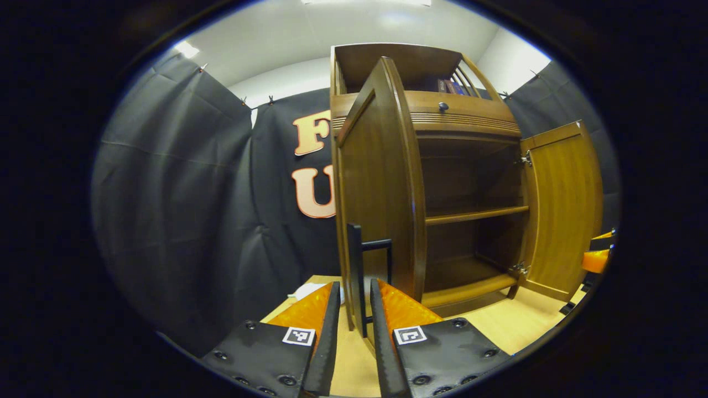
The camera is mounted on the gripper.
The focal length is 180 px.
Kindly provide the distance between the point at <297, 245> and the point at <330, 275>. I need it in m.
About 0.318 meters apart.

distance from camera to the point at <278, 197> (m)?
Estimated at 1.048 meters.

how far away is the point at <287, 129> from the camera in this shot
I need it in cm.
102.2 centimeters or so.

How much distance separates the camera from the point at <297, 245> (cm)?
About 108.7 centimeters from the camera.

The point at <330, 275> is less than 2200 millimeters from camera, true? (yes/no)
Yes.

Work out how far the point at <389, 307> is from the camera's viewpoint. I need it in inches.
Looks like 3.5 inches.

